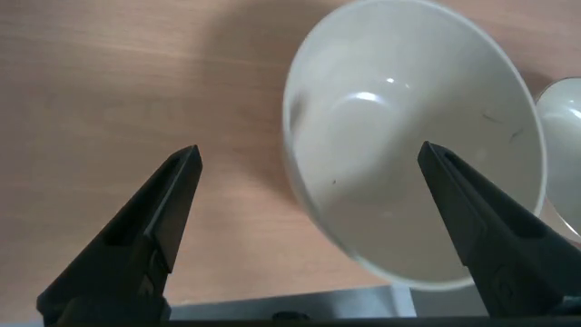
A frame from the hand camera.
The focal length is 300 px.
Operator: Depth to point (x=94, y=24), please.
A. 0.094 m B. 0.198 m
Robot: B
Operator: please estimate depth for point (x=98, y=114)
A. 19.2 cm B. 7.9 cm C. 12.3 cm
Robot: A
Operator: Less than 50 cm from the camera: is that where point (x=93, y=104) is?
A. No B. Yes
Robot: B
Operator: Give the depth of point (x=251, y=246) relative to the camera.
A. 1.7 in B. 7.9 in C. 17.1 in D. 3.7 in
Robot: B
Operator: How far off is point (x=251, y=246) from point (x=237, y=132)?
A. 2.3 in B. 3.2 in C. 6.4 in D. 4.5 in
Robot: B
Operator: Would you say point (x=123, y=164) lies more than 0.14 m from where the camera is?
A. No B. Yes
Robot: B
